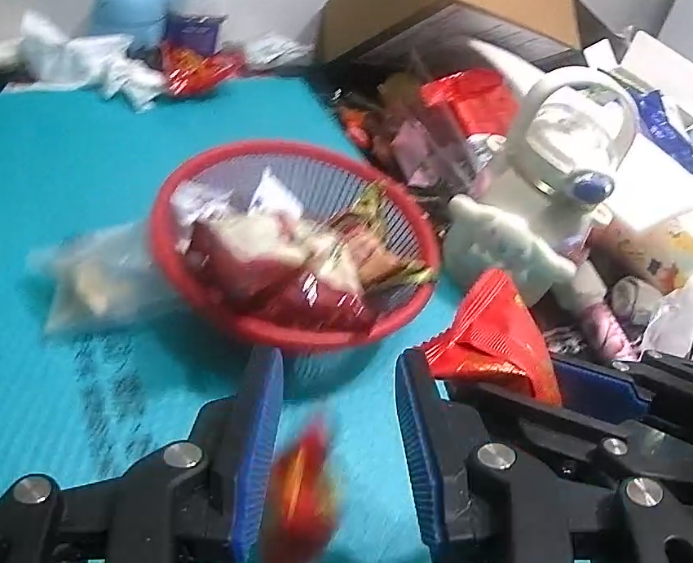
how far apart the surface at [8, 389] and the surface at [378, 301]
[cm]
22.1 cm
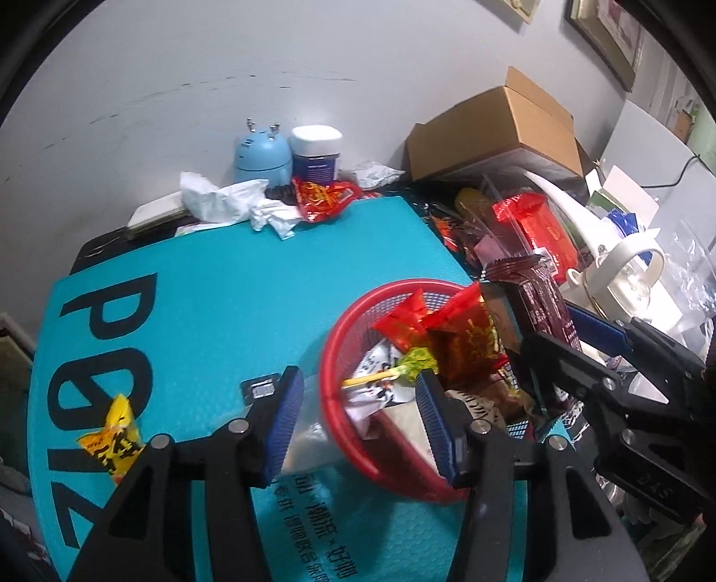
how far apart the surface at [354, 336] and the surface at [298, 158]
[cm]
27.8 cm
